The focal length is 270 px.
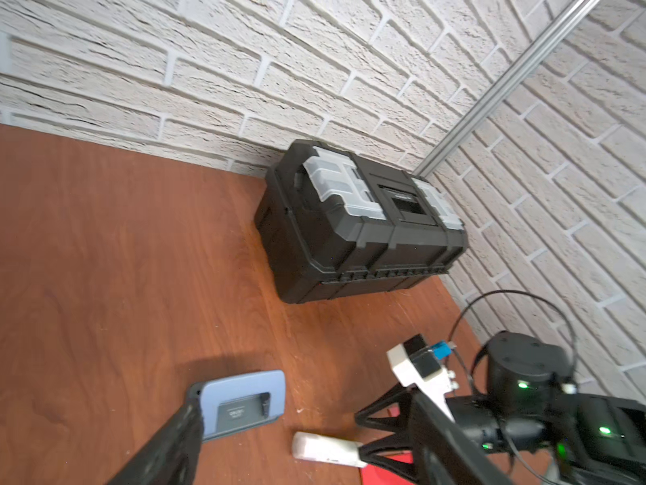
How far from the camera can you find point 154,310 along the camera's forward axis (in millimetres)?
336

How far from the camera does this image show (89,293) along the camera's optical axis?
12.18 inches

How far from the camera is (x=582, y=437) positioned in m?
0.281

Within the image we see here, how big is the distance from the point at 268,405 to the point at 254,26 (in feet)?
1.666

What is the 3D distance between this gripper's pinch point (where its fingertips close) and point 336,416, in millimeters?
343

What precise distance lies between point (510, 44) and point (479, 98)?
0.120 meters

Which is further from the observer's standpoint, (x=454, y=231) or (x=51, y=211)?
(x=454, y=231)

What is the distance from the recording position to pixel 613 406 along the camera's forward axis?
303 mm

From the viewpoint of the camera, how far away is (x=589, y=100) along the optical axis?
2.016 ft

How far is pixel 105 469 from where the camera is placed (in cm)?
22.9

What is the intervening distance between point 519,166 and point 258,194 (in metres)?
0.641

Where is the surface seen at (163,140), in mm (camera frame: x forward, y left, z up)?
(492, 296, 174)

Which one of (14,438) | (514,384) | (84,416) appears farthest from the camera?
(514,384)

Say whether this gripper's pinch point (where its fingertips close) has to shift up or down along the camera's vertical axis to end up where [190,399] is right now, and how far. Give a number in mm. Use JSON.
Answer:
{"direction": "down", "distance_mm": 105}

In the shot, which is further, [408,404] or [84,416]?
[408,404]

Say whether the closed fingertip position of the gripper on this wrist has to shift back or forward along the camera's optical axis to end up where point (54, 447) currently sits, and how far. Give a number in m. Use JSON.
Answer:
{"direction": "forward", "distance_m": 0.127}

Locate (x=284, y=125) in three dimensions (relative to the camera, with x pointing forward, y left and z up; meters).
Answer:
(0.576, 0.084, 0.228)

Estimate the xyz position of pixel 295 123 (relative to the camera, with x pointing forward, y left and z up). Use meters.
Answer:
(0.585, 0.061, 0.235)

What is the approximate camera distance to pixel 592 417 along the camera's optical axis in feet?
0.950

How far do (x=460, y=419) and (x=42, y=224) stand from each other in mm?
551

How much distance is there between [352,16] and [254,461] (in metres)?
0.624

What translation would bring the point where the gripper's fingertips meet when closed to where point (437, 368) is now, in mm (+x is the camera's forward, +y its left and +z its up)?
(204, -128, -76)

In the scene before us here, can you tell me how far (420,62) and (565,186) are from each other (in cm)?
41.2

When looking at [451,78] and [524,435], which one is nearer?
[524,435]

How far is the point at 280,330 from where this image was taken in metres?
0.416

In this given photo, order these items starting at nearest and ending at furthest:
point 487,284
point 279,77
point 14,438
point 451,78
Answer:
point 14,438, point 279,77, point 451,78, point 487,284

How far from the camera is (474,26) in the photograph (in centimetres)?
57.5
